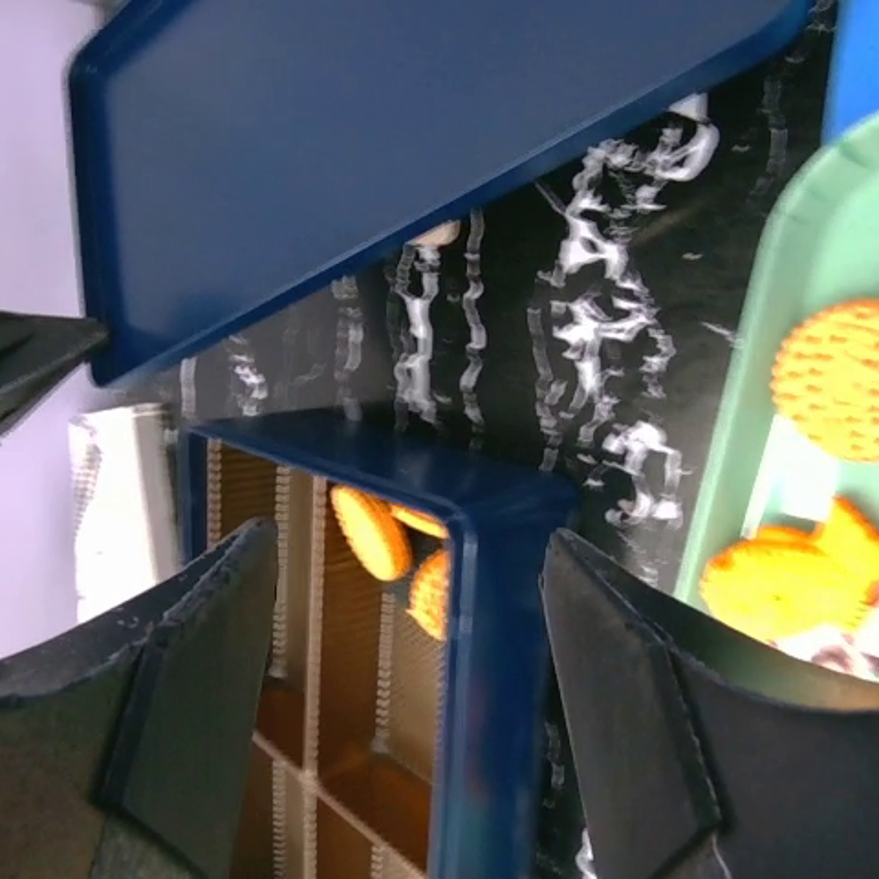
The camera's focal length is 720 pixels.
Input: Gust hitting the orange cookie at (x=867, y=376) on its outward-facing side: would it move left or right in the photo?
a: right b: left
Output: b
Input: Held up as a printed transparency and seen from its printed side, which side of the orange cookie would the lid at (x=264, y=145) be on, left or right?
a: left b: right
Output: a
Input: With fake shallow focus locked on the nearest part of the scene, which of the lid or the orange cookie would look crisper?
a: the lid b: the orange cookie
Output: b
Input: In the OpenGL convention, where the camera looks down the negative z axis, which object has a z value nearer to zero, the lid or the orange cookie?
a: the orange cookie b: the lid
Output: a
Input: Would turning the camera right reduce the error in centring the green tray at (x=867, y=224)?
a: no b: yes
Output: b
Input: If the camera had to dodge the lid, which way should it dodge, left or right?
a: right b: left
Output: a
